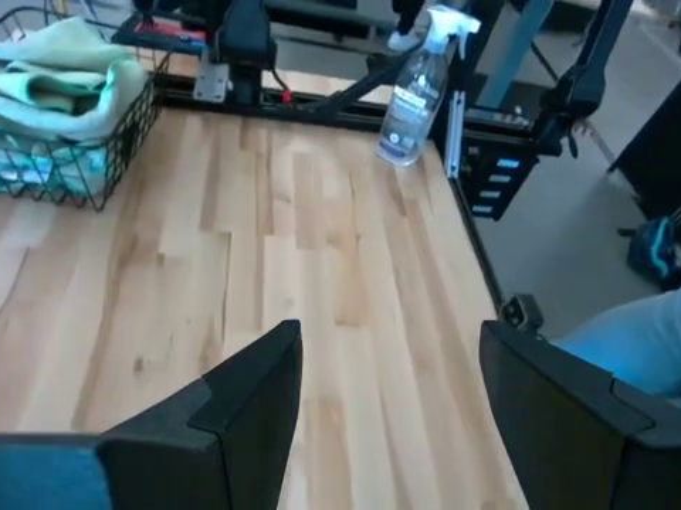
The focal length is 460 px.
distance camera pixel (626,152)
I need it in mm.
2703 mm.

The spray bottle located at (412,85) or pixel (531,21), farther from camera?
Pixel (531,21).

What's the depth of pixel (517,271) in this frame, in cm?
198.3 cm.

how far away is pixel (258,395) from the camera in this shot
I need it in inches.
2.8 in.

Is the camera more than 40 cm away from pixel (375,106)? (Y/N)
Y.

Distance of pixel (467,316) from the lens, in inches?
24.2 in.

